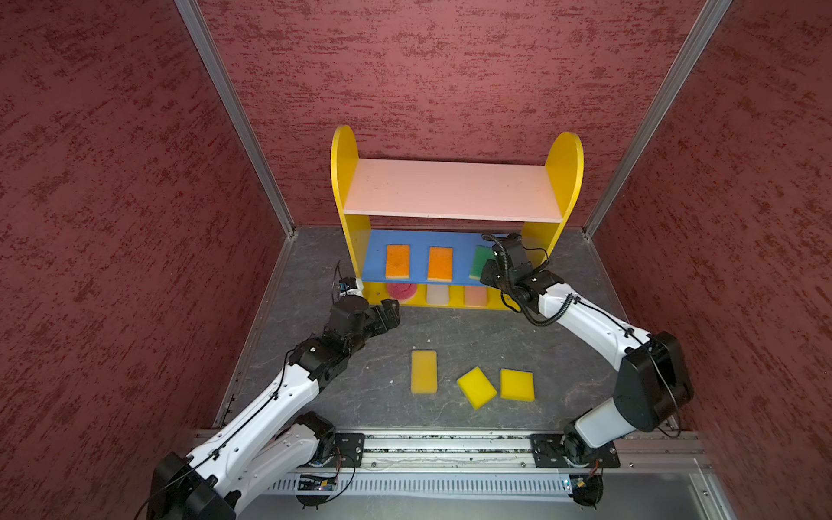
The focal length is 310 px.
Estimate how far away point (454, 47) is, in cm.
78.5
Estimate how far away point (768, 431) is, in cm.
61.6
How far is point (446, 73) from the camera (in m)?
0.830
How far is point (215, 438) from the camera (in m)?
0.433
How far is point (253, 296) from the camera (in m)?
1.025
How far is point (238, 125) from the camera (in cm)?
92.4
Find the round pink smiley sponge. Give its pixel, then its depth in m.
(402, 291), 0.998 m
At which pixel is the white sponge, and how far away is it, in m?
(437, 294), 0.996 m
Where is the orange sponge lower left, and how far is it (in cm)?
(439, 259), 93.7 cm
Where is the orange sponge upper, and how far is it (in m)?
(398, 257), 0.939 m
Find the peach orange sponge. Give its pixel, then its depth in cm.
(473, 296), 100.1 cm
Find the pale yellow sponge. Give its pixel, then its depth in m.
(424, 365), 0.879 m
